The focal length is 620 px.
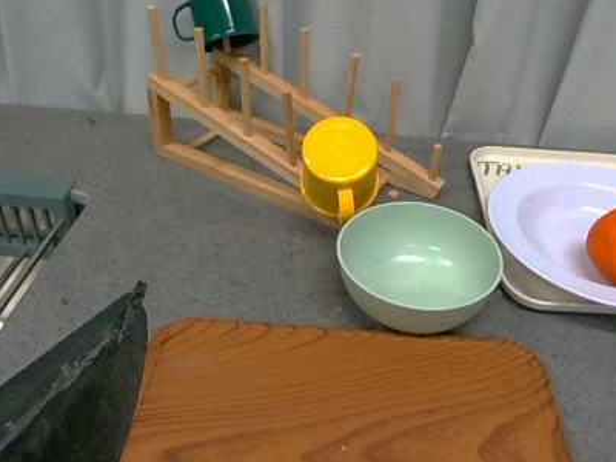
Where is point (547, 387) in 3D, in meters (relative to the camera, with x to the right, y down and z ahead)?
(0.179, 0.116, 0.453)

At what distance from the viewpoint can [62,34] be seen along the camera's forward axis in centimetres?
76.8

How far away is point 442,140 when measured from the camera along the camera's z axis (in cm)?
78.4

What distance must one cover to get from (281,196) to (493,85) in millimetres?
300

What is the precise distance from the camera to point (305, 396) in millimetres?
443

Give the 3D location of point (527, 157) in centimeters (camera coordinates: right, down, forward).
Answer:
(27.3, -9.1, 74.6)

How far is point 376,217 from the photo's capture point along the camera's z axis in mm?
550

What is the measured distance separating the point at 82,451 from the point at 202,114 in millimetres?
593

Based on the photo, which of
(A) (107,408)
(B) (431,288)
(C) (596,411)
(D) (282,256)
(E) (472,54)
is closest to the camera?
(A) (107,408)

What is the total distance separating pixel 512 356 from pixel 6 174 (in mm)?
554

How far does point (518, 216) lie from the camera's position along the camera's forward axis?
0.624m

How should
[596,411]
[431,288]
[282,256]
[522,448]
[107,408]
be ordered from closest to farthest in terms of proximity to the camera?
[107,408]
[522,448]
[596,411]
[431,288]
[282,256]

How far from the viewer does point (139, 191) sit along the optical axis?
2.214ft

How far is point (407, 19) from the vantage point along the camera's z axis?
69.4 cm

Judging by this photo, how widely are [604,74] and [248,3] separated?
1.401ft

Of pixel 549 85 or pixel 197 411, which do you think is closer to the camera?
pixel 197 411

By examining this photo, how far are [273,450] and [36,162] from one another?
48.3 centimetres

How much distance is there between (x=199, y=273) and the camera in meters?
0.565

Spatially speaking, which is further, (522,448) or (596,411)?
(596,411)

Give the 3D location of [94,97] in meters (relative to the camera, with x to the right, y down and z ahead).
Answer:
(-0.281, -0.177, 0.820)

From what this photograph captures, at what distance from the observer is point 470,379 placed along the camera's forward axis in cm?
45.7

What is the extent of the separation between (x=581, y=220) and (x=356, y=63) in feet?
0.972

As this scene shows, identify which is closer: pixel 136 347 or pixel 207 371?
pixel 136 347
